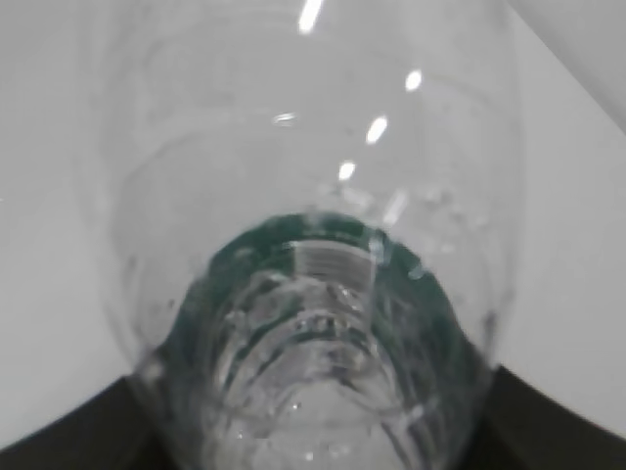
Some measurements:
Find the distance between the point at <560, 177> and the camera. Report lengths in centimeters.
roughly 40.1 centimeters

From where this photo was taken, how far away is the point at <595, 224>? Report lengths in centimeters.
roughly 39.8 centimeters

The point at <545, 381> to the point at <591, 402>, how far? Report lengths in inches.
roughly 1.6 inches

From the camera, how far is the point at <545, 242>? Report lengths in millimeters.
roughly 366 millimeters

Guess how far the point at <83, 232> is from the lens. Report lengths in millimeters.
roughly 234 millimeters

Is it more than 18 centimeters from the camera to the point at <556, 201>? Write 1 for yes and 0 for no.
1

